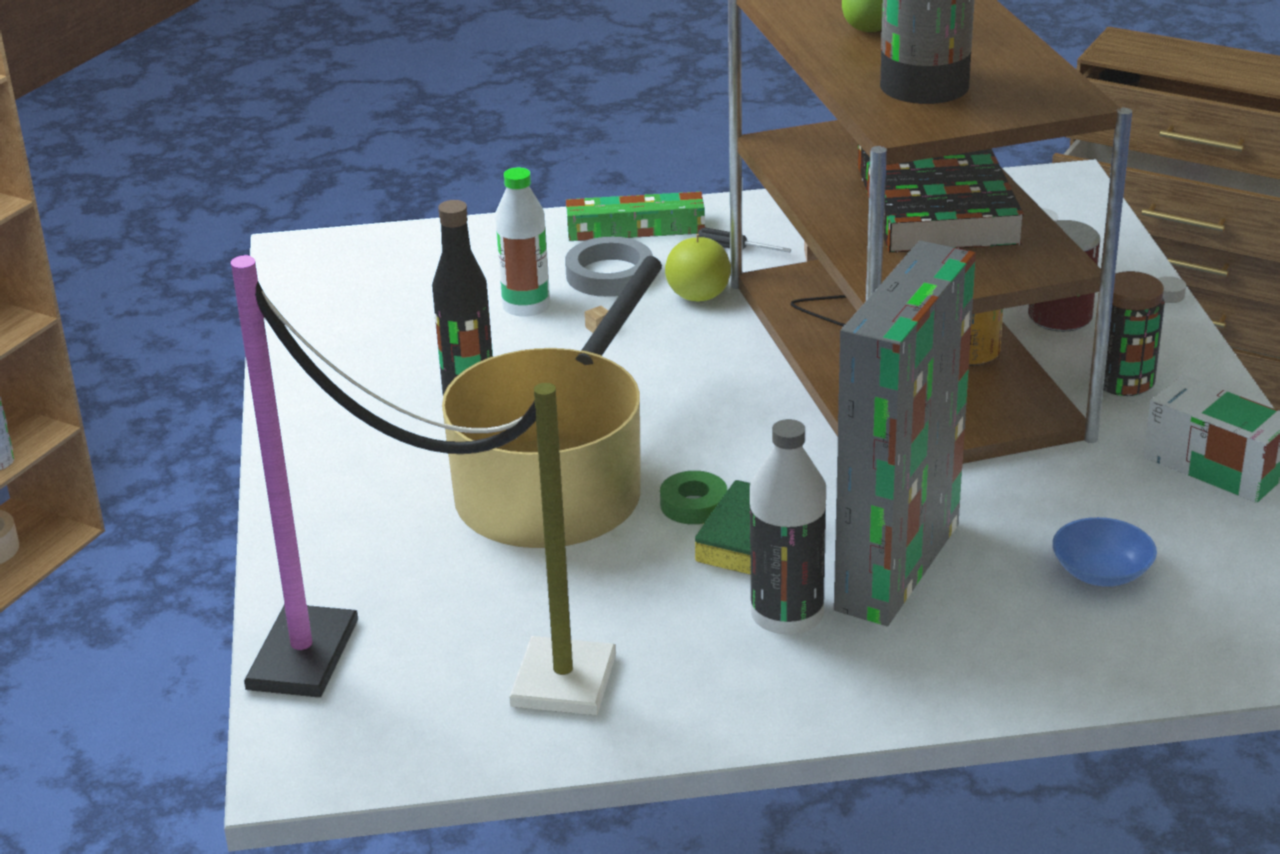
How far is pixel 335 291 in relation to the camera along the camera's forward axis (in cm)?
256.1

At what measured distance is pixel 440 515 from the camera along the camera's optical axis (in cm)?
216.2

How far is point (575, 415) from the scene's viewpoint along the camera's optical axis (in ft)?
7.37

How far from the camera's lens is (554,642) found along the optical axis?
190.3 cm

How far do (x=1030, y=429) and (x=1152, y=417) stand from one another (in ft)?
0.42

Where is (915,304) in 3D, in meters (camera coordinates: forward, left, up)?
(1.873, -0.244, 0.109)

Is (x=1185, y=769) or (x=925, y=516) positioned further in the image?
(x=1185, y=769)

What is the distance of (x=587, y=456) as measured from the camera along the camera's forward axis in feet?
6.76

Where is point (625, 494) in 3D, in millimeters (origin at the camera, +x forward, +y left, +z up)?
(2128, 15, -68)

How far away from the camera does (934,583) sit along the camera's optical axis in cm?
204.2

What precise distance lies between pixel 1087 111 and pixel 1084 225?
0.39 m

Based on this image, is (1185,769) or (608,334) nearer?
(608,334)

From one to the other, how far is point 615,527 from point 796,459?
295 mm

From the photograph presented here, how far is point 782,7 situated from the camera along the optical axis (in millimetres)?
2278

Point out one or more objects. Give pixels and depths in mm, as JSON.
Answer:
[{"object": "box", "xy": [1215, 437], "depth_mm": 2134}]

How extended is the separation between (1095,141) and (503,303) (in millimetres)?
1565

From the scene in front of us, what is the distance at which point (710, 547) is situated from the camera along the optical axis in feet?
6.77

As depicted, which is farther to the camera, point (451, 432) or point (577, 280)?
point (577, 280)
